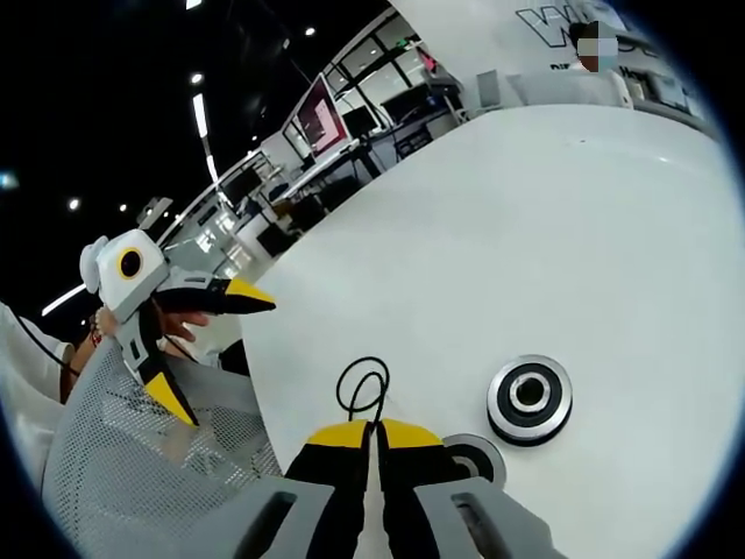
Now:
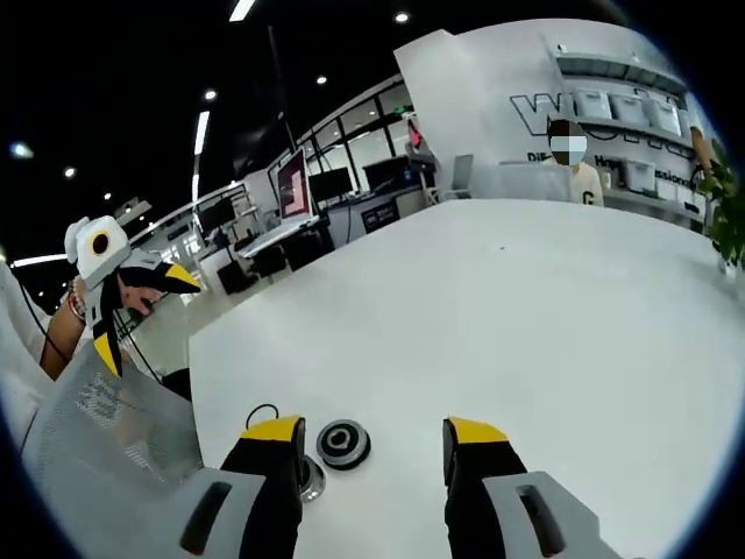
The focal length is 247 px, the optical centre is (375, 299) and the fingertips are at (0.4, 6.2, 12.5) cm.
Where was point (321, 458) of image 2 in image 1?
[495, 429]
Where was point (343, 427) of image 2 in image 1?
[535, 371]
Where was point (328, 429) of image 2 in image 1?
[509, 374]
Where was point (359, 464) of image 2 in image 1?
[557, 432]
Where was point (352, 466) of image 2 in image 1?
[549, 437]
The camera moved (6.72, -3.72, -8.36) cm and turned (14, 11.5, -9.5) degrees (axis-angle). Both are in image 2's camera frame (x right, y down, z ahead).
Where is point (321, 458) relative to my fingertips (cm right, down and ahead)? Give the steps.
Same point in image 1: (495, 429)
Lens distortion: too large to triangulate
Depth by eye: about 16.2 cm
Right of the camera: about -4.2 cm
Down from the camera: about 12.5 cm
Offset = (right, down, depth) - fingertips = (-4.2, 12.5, 16.2) - (0.4, 6.2, 12.5) = (-4.6, 6.3, 3.7) cm
Between the fingers? no
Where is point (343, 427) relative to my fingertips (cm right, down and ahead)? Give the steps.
Same point in image 1: (535, 371)
Lens distortion: too large to triangulate
Depth by eye: about 17.9 cm
Right of the camera: about -2.5 cm
Down from the camera: about 10.3 cm
Offset = (right, down, depth) - fingertips = (-2.5, 10.3, 17.9) - (0.4, 6.2, 12.5) = (-2.9, 4.1, 5.4) cm
Between the fingers? no
